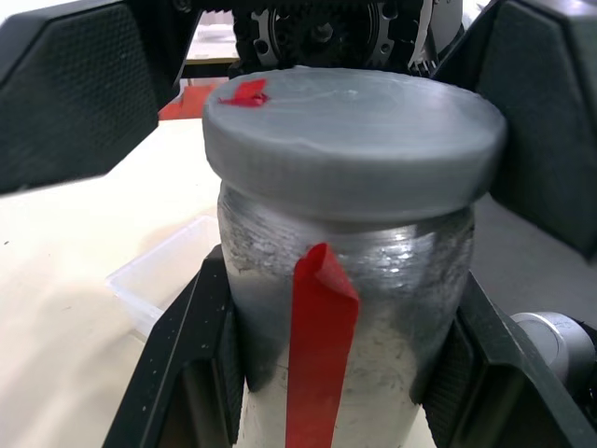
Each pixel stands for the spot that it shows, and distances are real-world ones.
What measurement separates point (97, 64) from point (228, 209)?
0.03 m

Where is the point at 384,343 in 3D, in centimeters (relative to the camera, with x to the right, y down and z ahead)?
(1.4, 2.0, 5.9)

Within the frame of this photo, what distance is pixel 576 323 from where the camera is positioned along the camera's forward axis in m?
0.33

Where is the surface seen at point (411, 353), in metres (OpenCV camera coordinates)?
(0.019, 0.022, 0.061)

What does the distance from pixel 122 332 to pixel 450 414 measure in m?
0.25

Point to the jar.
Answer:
(345, 316)

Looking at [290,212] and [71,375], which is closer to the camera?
[290,212]

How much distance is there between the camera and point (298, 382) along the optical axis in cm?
6.3

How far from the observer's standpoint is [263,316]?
0.06 metres

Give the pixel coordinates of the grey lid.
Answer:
(349, 131)

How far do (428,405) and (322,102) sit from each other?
63 millimetres

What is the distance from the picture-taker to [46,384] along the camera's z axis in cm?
22.4

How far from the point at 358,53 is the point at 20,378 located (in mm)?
272

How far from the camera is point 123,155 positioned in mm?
71

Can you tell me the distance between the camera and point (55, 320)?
0.879 ft

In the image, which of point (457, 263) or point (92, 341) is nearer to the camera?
point (457, 263)

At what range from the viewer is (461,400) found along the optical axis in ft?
0.20

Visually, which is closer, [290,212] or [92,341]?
[290,212]

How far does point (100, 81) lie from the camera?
2.42 inches
